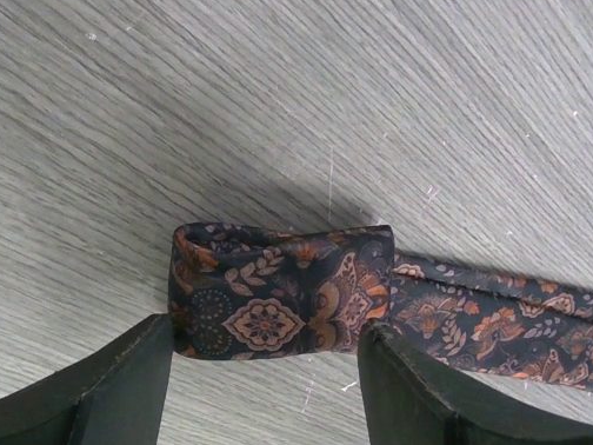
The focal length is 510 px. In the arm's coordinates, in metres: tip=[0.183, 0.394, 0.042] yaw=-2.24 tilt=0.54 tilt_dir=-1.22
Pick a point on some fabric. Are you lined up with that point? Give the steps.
Fabric: at (279, 292)
Spot straight below the gripper: (261, 328)
Gap right in the picture ≈ 0.006 m
Gap up in the picture ≈ 0.011 m
Picture right, in the arm's axes = (cos(yaw), sin(yaw)) = (cos(-2.24), sin(-2.24)) = (-0.620, -0.784)
Picture up, in the arm's axes = (-sin(yaw), cos(yaw)) = (0.784, -0.620)
Move = gap right × picture right + gap up × picture up = 0.006 × (-0.620, -0.784) + 0.011 × (0.784, -0.620) = (0.005, -0.012) m
Goal = tip + move = (0.183, 0.394) + (0.005, -0.012) = (0.188, 0.382) m
Length of the move = √(0.005² + (-0.012)²) = 0.013 m
Lined up (within 0.02 m)? 0.013 < 0.02, so yes
